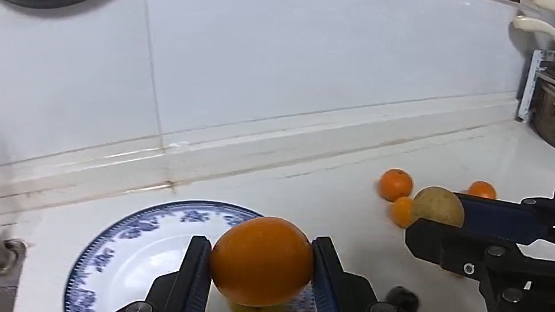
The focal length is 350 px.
Q: The orange — how wide is it in reality? Use cm.
A: around 3.4 cm
Q: Depth-wise, which is further back, the blue-patterned plate or the orange?
A: the blue-patterned plate
